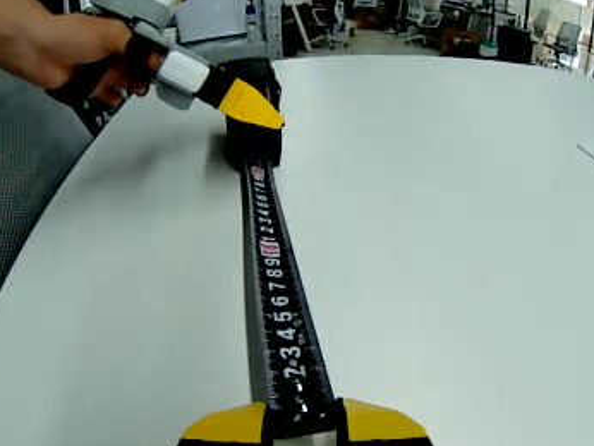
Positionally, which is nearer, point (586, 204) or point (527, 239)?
point (527, 239)

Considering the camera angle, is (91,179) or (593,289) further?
(91,179)

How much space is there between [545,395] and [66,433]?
0.223 m

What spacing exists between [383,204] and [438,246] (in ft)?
0.175

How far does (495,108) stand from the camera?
0.423 meters

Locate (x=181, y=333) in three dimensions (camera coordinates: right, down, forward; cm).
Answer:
(-5.9, 5.6, 17.1)

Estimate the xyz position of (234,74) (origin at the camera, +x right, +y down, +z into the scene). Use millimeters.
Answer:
(-50, -117, 267)

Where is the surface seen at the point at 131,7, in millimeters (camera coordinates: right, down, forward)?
(-132, -171, 229)

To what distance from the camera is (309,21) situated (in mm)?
4018

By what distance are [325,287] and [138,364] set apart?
106 mm

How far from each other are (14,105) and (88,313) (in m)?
0.280

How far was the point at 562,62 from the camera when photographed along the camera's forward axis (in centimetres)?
392.2

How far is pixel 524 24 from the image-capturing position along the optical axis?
4191mm

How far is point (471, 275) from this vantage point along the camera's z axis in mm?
191

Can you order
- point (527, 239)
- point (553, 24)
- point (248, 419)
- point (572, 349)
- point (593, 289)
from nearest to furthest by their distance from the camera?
1. point (248, 419)
2. point (572, 349)
3. point (593, 289)
4. point (527, 239)
5. point (553, 24)

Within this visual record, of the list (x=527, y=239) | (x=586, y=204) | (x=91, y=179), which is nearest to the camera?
(x=527, y=239)

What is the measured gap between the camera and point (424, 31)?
14.279ft

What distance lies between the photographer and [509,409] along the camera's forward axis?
0.124 metres

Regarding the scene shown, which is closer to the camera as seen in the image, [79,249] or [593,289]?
[593,289]

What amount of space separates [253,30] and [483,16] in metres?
4.234

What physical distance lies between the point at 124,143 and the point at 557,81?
0.847m

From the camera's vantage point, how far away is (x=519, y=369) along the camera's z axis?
5.48 inches

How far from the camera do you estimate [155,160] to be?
1.094 feet
